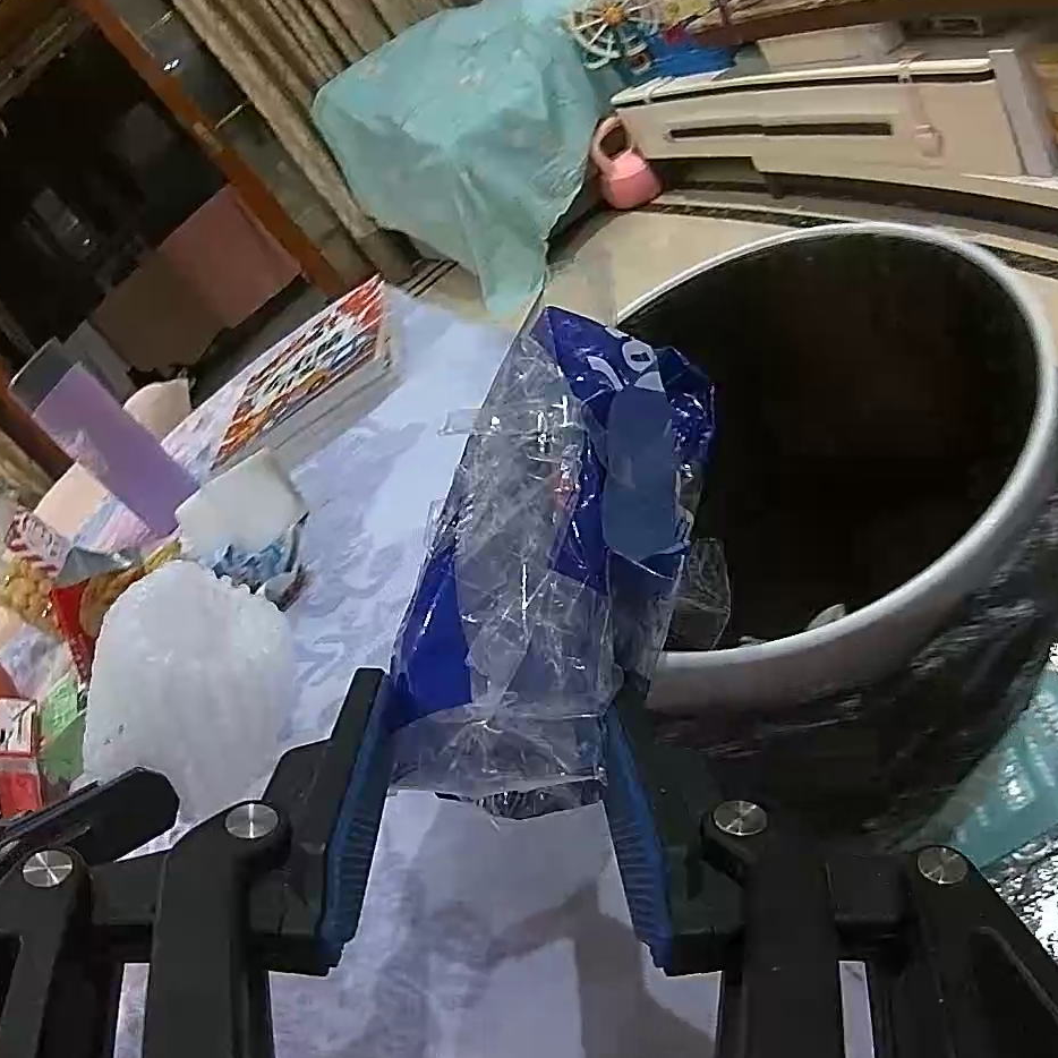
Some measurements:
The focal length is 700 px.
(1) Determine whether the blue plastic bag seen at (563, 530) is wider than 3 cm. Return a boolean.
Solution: true
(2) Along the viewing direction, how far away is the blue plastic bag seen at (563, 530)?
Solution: 11.8 cm
